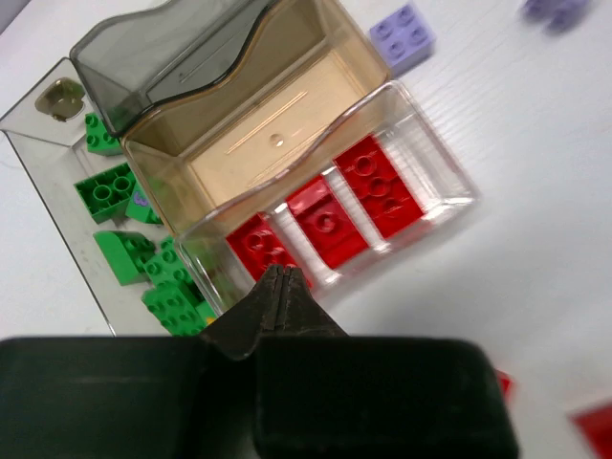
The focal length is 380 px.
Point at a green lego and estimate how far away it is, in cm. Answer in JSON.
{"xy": [126, 251], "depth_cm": 28.2}
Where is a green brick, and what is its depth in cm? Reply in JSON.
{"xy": [100, 143], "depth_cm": 30.3}
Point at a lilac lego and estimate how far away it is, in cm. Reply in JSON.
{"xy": [403, 37], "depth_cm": 24.5}
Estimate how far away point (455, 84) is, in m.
0.255
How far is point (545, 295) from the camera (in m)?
0.241
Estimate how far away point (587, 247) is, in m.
0.235
